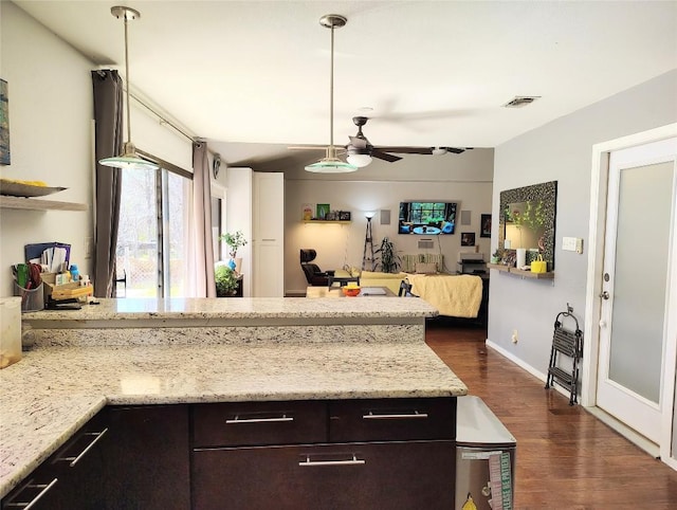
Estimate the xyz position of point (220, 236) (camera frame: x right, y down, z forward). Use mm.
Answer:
(-1857, -291, 6648)

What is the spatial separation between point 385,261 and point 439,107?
551 centimetres

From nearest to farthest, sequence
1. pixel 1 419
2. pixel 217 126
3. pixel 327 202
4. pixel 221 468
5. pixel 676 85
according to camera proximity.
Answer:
1. pixel 1 419
2. pixel 221 468
3. pixel 676 85
4. pixel 217 126
5. pixel 327 202

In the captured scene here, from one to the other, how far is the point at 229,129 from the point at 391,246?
5099 millimetres

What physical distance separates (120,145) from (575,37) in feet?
8.52

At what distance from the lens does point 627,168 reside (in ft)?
9.76

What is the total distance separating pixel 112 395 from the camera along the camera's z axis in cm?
131

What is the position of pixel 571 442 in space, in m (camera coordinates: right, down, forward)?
(1.53, 1.24, 2.78)

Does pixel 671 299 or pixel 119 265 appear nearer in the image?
pixel 671 299

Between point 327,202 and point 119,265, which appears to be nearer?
point 119,265

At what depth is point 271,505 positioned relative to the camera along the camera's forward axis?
53.9 inches

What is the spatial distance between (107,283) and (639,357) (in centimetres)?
347

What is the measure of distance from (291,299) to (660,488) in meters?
2.25

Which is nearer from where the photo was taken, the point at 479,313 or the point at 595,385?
the point at 595,385

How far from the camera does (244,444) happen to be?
1354 millimetres

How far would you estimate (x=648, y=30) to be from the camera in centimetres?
204

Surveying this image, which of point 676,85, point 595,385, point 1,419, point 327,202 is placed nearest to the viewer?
point 1,419

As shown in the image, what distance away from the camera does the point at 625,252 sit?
9.80ft

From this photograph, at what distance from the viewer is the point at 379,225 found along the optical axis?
8.80 m

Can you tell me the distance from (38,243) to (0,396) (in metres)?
0.99

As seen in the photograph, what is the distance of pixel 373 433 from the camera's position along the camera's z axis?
4.56 feet

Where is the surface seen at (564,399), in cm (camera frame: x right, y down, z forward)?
(186, 119, 348)

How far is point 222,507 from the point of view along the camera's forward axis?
4.47 feet
